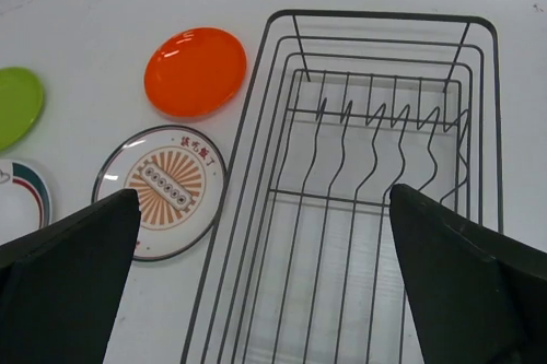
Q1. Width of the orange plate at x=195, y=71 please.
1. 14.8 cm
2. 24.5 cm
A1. 1

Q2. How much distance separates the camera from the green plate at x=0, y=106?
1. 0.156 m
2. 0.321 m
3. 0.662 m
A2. 3

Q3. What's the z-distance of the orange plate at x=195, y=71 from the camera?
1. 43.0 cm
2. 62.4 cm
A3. 2

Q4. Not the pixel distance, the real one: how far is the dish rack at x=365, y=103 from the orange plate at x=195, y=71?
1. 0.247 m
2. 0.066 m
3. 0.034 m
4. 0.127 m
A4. 1

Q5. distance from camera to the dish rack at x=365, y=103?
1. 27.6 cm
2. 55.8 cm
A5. 2

